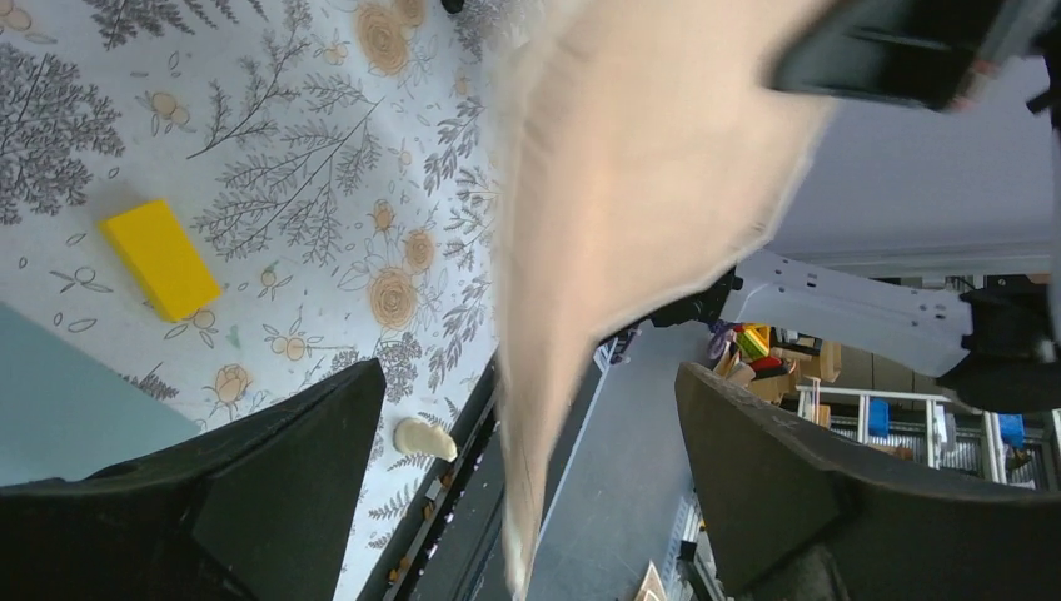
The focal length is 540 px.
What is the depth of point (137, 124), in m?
0.24
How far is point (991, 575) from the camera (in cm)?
5.1
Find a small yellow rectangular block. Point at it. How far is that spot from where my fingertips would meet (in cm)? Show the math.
Where the fingertips would meet: pixel (525, 374), depth ≈ 14.9 cm
Small yellow rectangular block: pixel (149, 241), depth ≈ 23.3 cm
Forward = object depth - fingertip depth = 23.3 - 14.9 = 8.4 cm
Right of the fingertips ≈ -16.5 cm
Down from the fingertips ≈ -4.7 cm
Straight-line distance = √(forward² + right² + down²) = √(8.4² + (-16.5)² + (-4.7)²) = 19.1 cm
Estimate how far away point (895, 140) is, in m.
0.67
